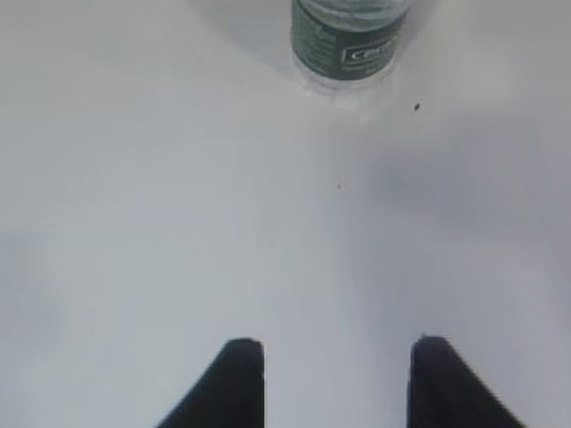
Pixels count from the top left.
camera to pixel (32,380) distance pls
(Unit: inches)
roughly 14.7 in
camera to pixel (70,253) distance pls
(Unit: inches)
roughly 15.3 in
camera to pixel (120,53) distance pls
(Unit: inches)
roughly 16.5 in
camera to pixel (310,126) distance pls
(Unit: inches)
roughly 16.0 in
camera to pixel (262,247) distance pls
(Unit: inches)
roughly 15.3 in
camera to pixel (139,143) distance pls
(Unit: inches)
roughly 15.9 in
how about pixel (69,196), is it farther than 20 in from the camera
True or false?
false
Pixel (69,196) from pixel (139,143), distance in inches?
roughly 1.8 in
